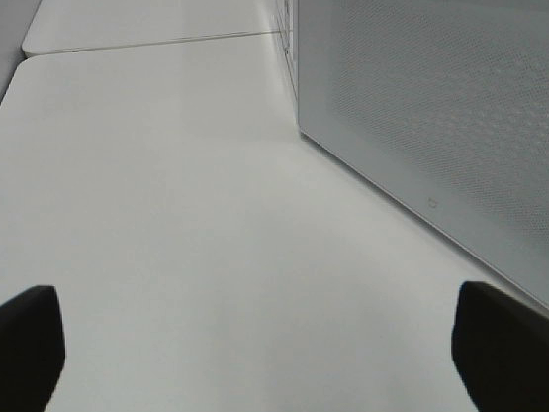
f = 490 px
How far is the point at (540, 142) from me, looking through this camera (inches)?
12.1
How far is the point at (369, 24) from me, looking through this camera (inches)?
14.4
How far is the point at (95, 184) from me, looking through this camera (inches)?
19.6
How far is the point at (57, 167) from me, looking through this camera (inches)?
20.4
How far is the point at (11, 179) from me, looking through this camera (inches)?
20.1
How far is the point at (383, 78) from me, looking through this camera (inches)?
15.2
